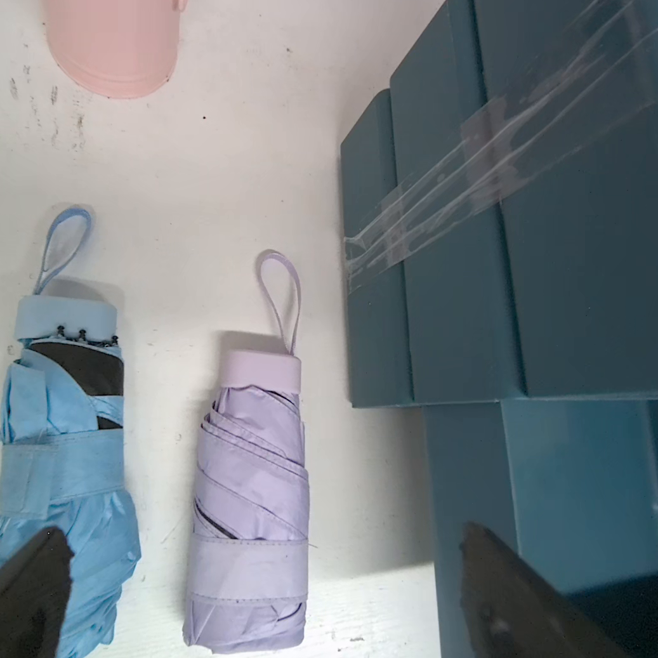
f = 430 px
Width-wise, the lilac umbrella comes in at 6.8 cm.
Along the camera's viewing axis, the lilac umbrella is 24.8 cm out.
